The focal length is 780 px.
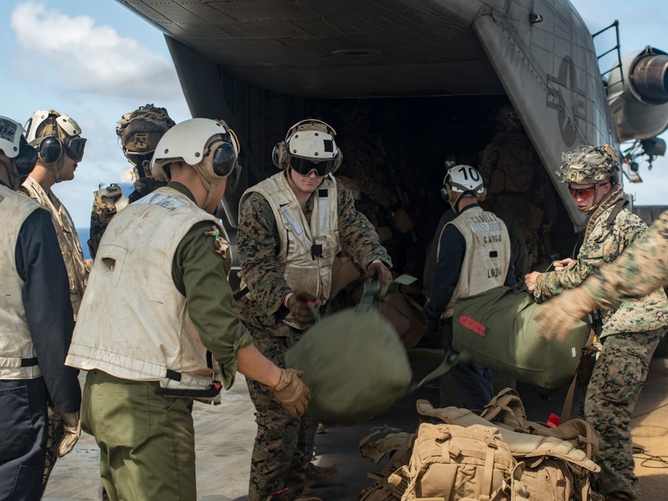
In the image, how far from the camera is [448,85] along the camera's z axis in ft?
19.9

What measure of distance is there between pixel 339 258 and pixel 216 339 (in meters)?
2.88

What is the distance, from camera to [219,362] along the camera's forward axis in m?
2.63

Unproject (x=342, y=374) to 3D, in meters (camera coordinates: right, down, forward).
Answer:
(0.03, 0.48, 3.02)

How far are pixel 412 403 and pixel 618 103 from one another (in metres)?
4.98

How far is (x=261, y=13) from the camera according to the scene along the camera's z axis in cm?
481

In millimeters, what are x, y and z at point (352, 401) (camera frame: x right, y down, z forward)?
(70, 586, 3020)

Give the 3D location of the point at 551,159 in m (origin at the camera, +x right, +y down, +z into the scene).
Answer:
(1.51, -0.63, 5.41)

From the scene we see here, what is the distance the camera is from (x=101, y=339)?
100 inches

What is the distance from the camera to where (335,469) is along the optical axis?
4.56m

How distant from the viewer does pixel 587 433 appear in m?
3.50

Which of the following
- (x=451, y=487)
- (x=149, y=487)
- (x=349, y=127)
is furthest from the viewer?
(x=349, y=127)

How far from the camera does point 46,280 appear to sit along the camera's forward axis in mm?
2843

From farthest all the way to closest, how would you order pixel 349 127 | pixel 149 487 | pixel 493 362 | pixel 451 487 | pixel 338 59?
pixel 349 127, pixel 338 59, pixel 493 362, pixel 451 487, pixel 149 487

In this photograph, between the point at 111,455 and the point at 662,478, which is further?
the point at 662,478

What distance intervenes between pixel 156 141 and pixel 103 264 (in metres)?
1.87

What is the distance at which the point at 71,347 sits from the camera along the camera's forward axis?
262cm

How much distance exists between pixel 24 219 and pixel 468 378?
2.82 metres

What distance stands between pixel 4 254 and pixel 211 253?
830mm

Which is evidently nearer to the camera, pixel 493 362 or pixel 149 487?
pixel 149 487

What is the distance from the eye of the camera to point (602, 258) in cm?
375

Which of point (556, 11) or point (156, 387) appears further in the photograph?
point (556, 11)

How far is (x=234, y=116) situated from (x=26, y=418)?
3.89 m
